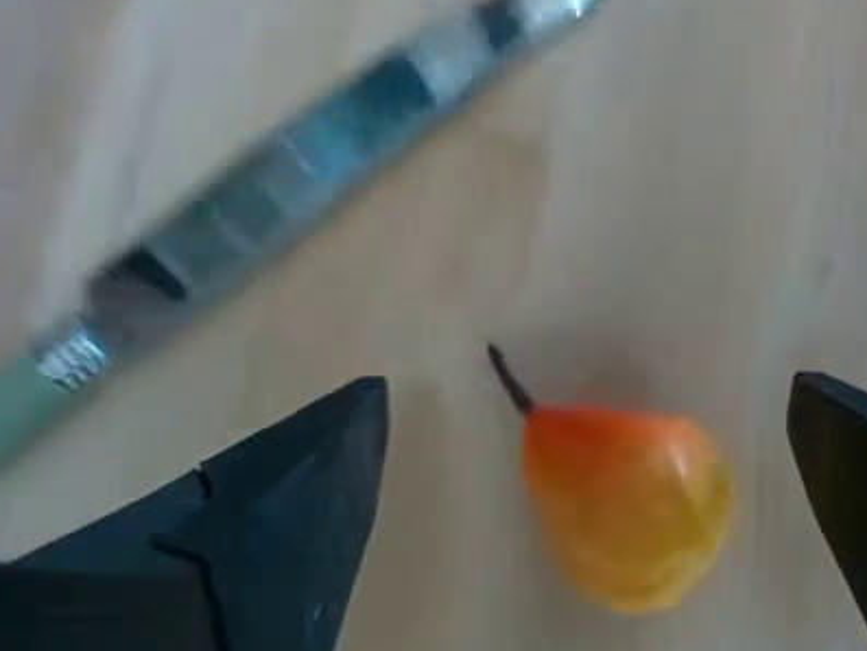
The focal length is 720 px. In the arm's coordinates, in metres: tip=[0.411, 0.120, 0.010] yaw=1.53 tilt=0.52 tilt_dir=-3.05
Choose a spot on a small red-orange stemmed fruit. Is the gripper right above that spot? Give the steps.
Small red-orange stemmed fruit: at (625, 470)
Spot straight below the gripper: (605, 413)
Gap right in the picture: about 0.002 m
Gap up in the picture: about -0.009 m
Picture right, in the arm's axes = (cos(yaw), sin(yaw)) = (cos(1.53), sin(1.53)) = (0.041, 0.999)
Picture up, in the arm's axes = (-sin(yaw), cos(yaw)) = (-0.999, 0.041)
Move = gap right * picture right + gap up * picture up = 0.002 * (0.041, 0.999) + (-0.009) * (-0.999, 0.041) = (0.009, 0.002) m
New position = tip + move = (0.411, 0.120) + (0.009, 0.002) = (0.420, 0.122) m
Distance to move = sqrt(0.009^2 + 0.002^2) = 0.009 m
Lined up (within 0.02 m)? 0.009 < 0.02, so yes
